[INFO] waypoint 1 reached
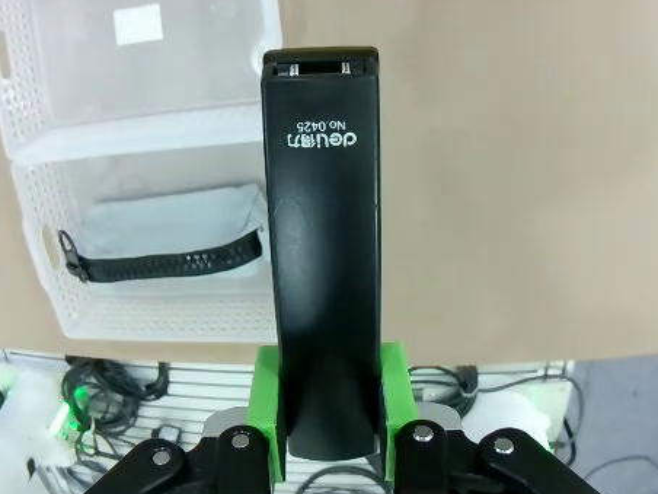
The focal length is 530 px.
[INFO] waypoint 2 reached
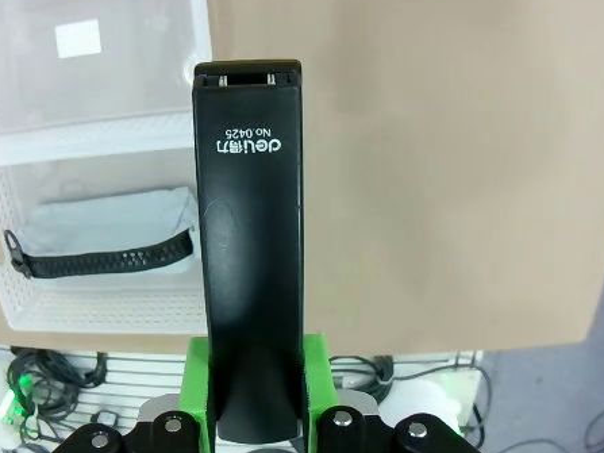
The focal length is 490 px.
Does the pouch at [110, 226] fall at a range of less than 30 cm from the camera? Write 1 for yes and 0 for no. 0
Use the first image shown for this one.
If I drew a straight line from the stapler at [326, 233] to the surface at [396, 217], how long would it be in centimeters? 42.0 cm
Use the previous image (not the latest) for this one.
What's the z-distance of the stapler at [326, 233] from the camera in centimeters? 11.9 cm
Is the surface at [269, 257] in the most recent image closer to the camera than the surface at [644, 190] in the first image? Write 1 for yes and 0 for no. 1
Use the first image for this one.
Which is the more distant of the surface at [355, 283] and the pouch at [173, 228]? the pouch at [173, 228]
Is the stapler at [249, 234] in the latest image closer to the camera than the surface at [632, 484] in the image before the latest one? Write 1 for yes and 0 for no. 1
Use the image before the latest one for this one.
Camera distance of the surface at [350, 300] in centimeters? 12.4 cm
